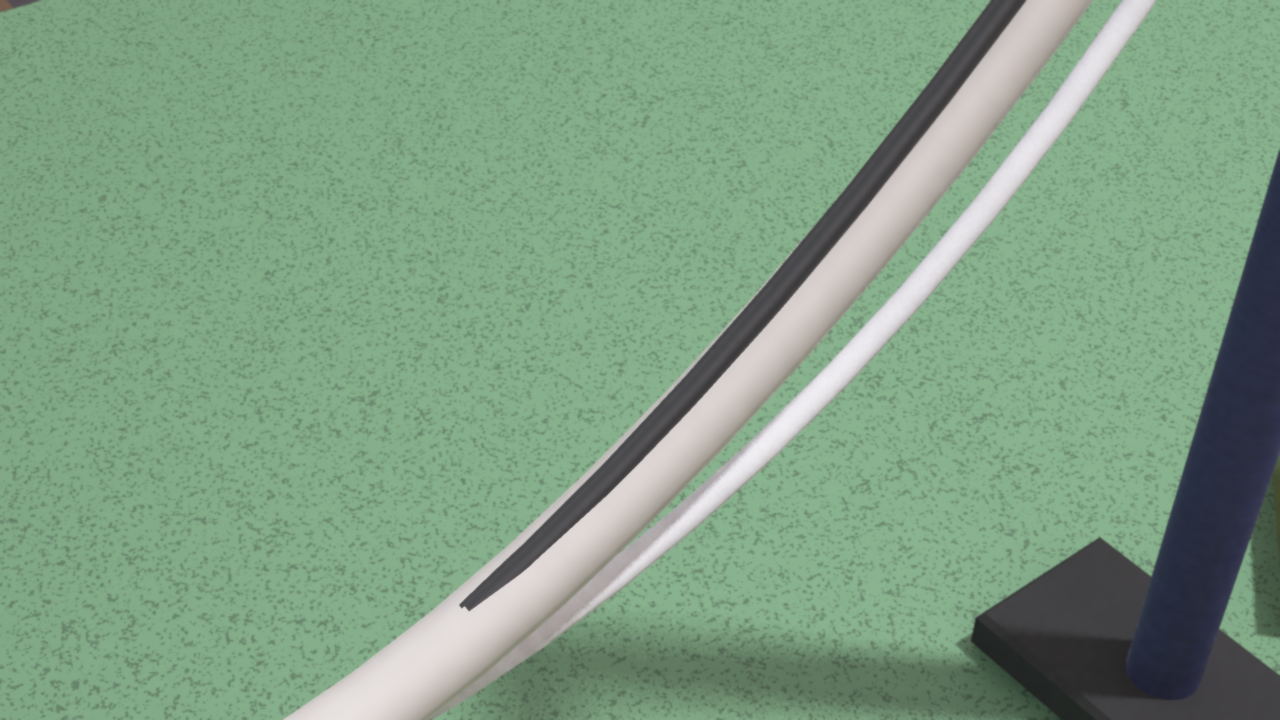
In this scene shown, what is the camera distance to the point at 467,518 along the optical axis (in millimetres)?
591

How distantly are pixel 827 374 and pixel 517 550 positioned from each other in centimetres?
6.7

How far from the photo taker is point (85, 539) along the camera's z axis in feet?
1.904

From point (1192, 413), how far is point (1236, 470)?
0.589 feet

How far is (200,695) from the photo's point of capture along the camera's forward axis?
53.4 cm

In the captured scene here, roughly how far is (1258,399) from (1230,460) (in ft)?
0.071

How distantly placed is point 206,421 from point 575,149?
20.7 cm

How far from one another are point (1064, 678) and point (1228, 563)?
0.066 m

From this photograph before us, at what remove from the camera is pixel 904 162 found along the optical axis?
304 millimetres

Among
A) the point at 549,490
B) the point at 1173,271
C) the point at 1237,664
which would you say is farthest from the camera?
the point at 1173,271

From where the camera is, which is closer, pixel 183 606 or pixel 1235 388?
pixel 1235 388

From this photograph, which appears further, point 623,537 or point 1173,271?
point 1173,271

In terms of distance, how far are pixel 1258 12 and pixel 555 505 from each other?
64.7 cm

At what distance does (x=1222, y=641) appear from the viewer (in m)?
0.538

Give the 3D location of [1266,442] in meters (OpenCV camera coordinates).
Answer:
(0.156, 0.021, 0.455)

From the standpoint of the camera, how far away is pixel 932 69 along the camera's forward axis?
2.633 ft

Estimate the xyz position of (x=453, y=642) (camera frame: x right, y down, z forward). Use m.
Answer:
(-0.030, 0.046, 0.295)

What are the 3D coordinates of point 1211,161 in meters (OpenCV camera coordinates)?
(0.236, -0.082, 0.753)

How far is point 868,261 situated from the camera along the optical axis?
1.001 ft

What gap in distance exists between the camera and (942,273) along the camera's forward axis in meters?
0.329

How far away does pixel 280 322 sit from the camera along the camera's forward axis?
2.177ft

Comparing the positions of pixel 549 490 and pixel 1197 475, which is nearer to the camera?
pixel 1197 475

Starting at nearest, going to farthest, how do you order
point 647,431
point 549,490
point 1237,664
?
point 647,431 → point 1237,664 → point 549,490
